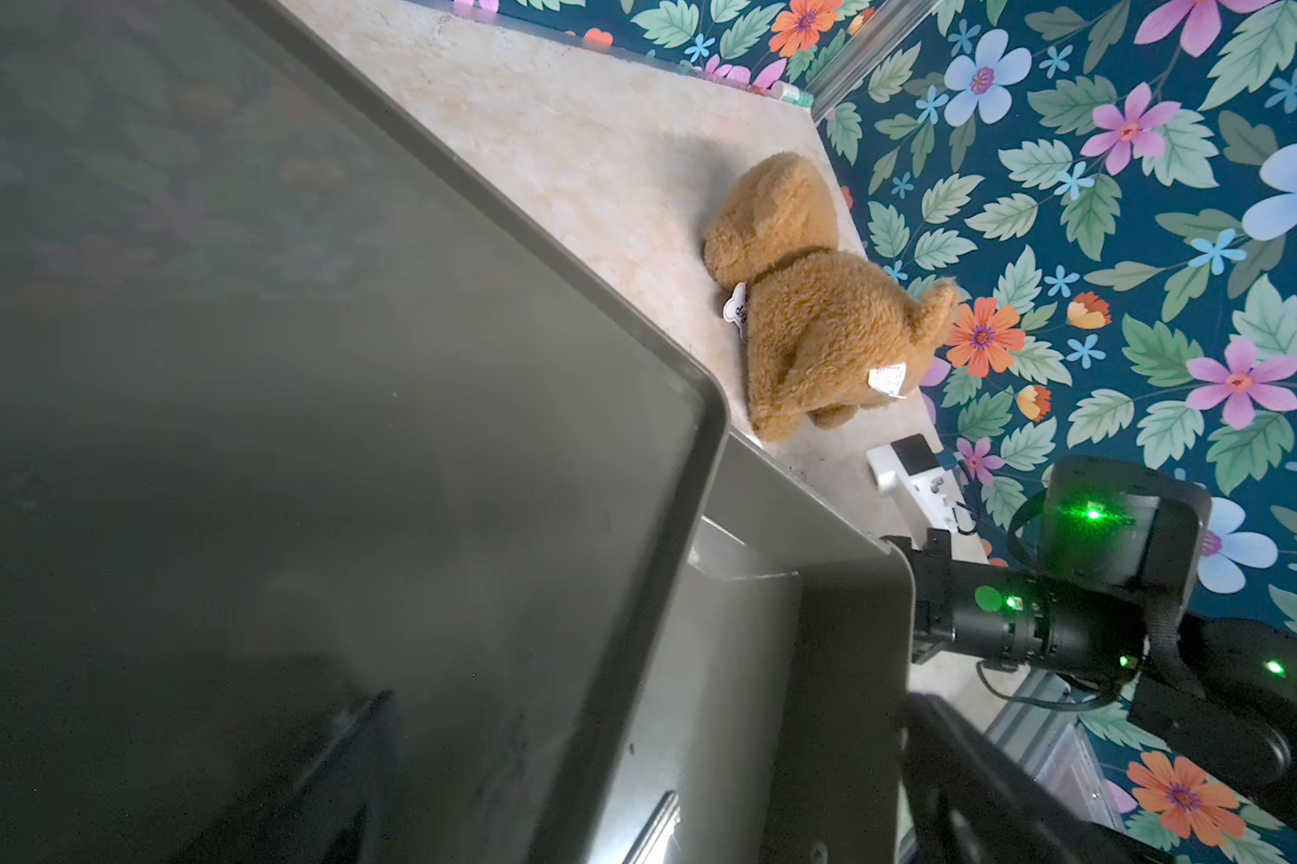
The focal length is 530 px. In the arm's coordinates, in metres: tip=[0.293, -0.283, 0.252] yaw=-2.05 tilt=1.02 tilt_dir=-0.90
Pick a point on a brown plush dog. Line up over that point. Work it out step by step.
Brown plush dog: at (833, 320)
Going straight down, the gripper lands at: (584, 712)
Offset right in the picture ≈ 0.240 m
Offset up in the picture ≈ 0.237 m
Picture right, in the arm's axes = (cos(yaw), sin(yaw)) = (cos(-2.05), sin(-2.05)) = (-0.461, -0.887)
Picture up, in the arm's axes = (-sin(yaw), cos(yaw)) = (0.887, -0.461)
Move = offset right * picture right + offset up * picture up = 0.240 * (-0.461, -0.887) + 0.237 * (0.887, -0.461) = (0.100, -0.322) m
Target = tip + move = (0.293, -0.283) + (0.100, -0.322) = (0.393, -0.605) m
Length of the move = sqrt(0.100^2 + (-0.322)^2) = 0.337 m
Lined up before the move (within 0.02 m)? 0.337 >= 0.02, so no
